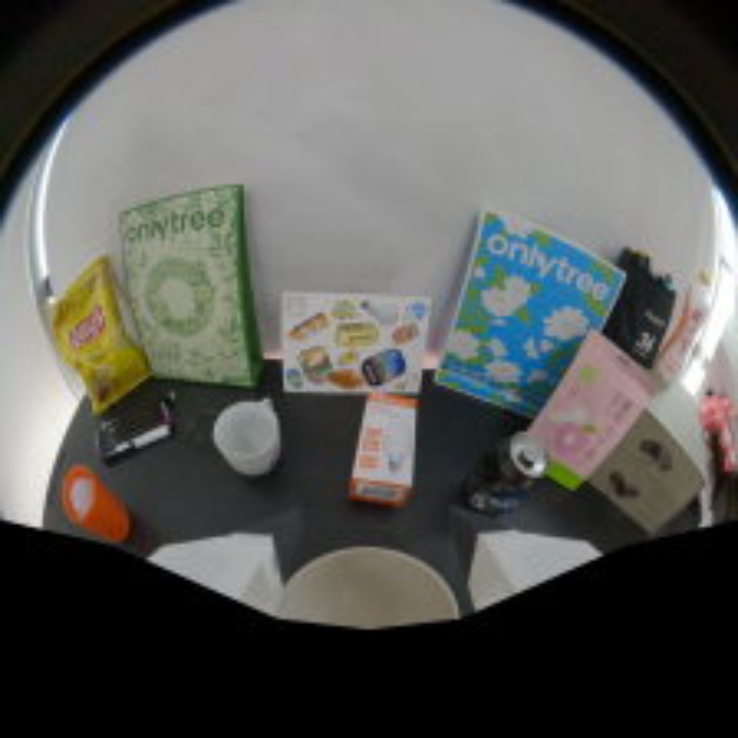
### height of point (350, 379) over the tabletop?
2.3 centimetres

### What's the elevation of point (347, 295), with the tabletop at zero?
13.9 centimetres

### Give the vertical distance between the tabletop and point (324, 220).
23.8 centimetres

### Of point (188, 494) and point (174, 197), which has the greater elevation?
Point (174, 197)

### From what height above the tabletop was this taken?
32.1 centimetres

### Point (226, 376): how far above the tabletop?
2.2 centimetres

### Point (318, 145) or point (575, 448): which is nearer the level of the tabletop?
Point (575, 448)

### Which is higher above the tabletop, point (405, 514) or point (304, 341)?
Point (304, 341)

